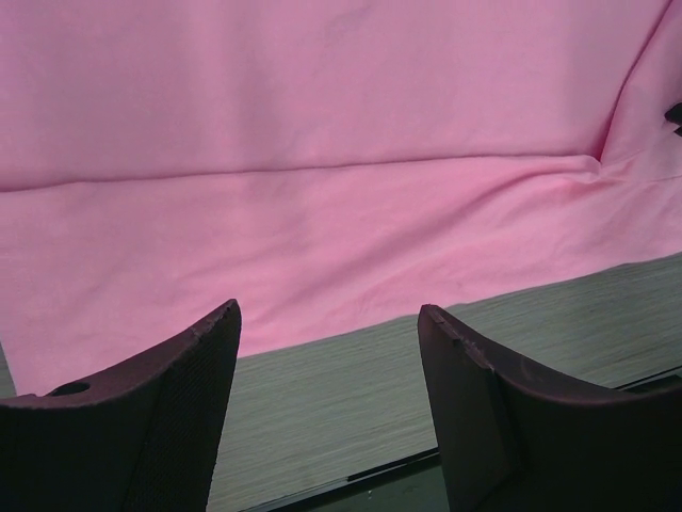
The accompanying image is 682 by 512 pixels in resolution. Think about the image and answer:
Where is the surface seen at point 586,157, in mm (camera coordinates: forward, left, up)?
(321, -189, 78)

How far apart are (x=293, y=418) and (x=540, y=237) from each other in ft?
0.784

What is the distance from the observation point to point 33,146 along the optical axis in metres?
0.220

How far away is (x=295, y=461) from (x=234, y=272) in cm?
16.3

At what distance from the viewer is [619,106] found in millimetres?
320

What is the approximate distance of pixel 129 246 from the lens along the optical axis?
247mm

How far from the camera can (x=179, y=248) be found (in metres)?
0.255

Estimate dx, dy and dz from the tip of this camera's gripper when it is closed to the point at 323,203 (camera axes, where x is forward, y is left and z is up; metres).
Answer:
(0.126, 0.009, 0.054)

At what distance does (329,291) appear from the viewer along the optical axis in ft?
0.959

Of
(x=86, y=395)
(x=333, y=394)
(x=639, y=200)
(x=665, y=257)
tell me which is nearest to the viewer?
(x=86, y=395)

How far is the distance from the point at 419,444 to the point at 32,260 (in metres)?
0.316

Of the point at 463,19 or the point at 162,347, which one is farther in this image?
the point at 463,19

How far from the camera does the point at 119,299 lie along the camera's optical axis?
25.2 cm

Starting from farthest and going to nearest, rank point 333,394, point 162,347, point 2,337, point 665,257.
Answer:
point 665,257
point 333,394
point 2,337
point 162,347

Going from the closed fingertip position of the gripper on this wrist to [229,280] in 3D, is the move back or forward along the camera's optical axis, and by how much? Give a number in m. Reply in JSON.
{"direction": "forward", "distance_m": 0.120}

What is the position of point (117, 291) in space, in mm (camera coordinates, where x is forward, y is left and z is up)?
(251, 135, -20)

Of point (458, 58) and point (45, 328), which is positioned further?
point (458, 58)

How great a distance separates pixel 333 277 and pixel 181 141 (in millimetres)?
128

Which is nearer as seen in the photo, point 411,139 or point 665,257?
point 411,139

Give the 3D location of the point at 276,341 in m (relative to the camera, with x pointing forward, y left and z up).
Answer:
(0.291, 0.045, -0.058)

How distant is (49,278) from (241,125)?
142mm

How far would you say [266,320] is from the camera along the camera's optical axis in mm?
285

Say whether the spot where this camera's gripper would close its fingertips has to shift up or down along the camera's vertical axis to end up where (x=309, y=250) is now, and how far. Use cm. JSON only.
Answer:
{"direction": "up", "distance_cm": 2.4}

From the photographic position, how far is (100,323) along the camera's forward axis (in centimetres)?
25.2

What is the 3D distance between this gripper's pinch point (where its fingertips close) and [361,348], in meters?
0.175

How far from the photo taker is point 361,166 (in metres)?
0.277

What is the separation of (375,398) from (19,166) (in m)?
0.279
